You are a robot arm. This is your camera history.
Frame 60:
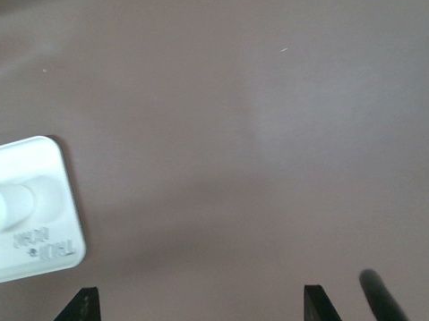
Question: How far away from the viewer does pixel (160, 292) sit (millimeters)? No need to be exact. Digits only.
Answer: 559

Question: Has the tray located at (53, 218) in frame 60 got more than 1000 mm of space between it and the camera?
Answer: no

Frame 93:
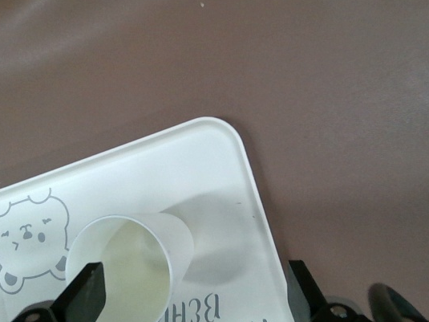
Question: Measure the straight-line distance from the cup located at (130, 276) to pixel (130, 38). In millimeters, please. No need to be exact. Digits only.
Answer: 214

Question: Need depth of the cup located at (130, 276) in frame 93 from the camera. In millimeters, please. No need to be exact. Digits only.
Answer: 252

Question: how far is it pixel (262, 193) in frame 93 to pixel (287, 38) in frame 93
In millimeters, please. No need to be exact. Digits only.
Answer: 134

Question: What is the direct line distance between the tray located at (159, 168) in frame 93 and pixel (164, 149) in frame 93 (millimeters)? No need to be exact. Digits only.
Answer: 17

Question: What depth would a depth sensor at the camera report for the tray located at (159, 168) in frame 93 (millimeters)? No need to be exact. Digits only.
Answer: 282

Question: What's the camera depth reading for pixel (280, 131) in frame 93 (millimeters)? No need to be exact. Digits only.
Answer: 262

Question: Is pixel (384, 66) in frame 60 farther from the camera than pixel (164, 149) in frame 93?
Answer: yes

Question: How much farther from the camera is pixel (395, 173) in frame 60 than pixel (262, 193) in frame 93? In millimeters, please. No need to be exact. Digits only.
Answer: 239

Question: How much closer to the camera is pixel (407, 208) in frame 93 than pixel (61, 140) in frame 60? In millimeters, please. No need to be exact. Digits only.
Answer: 327

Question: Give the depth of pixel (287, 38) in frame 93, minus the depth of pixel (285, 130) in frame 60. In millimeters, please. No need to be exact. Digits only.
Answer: -260

